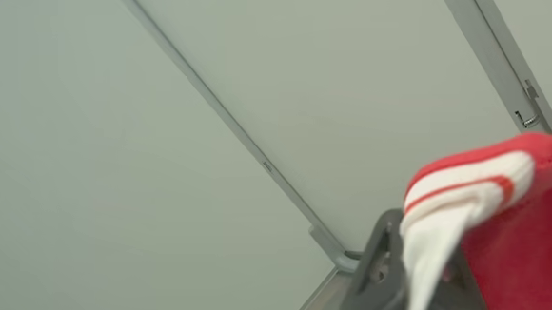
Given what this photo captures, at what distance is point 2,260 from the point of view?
1.056m

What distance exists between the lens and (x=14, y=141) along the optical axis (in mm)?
1076

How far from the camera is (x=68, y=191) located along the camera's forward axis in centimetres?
110.3

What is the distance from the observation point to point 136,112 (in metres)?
1.143
